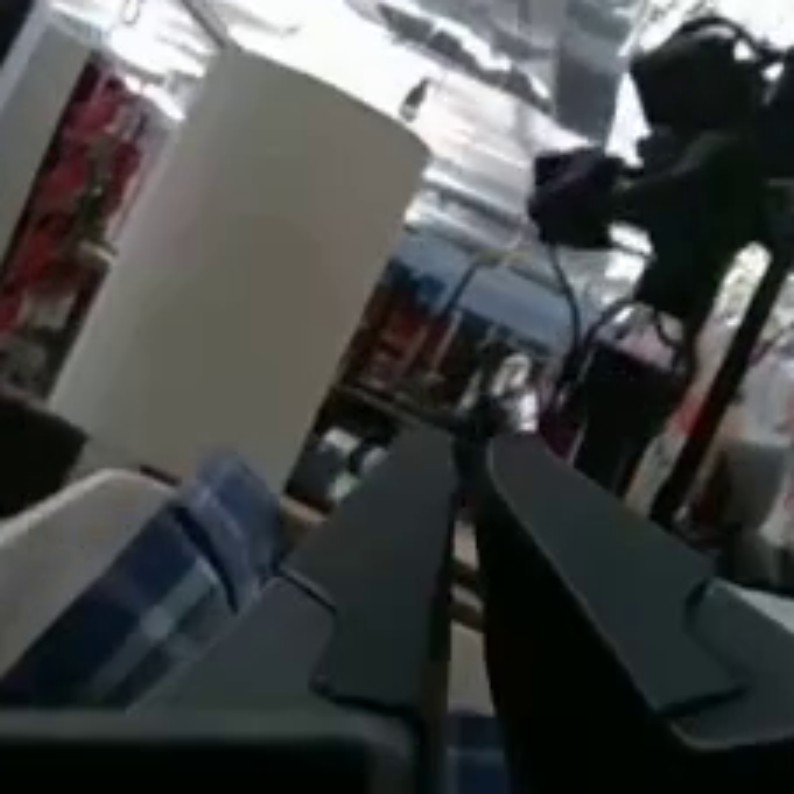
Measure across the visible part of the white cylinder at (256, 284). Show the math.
True size ≈ 14.7 cm
Edge pixels: (128, 226), (351, 327)
Size in the image = √((351 − 128)² + (327 − 226)²) = 245 px
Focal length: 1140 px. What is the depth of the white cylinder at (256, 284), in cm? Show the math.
Distance from the camera = focal length × true size ÷ size in the image = 1140 × 14.7 ÷ 245 = 68.4 cm
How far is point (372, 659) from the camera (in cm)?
6.3
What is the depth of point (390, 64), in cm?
541.2
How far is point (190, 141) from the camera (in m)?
0.67
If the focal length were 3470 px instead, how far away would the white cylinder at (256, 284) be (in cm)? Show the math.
Distance from the camera = focal length × true size ÷ size in the image = 3470 × 14.7 ÷ 245 = 208.2 cm
